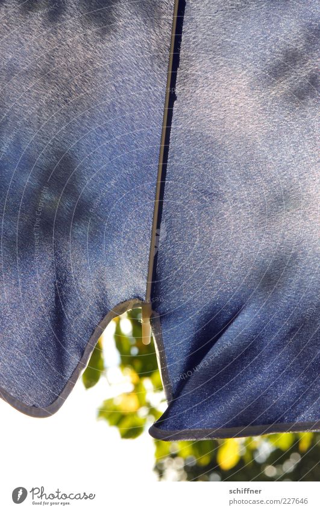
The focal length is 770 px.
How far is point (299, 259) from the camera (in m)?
0.815
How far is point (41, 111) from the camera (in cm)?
77.4
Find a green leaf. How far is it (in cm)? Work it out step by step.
Position in the image: (94, 367)
Endpoints: (88, 388), (99, 339)
Apparent size = √((99 − 88)² + (388 − 339)²) = 50 px
True size ≈ 7.5 cm
Distance = focal length × true size / apparent size = 770 × 7.5 / 50 = 115.5 cm
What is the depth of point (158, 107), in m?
0.786
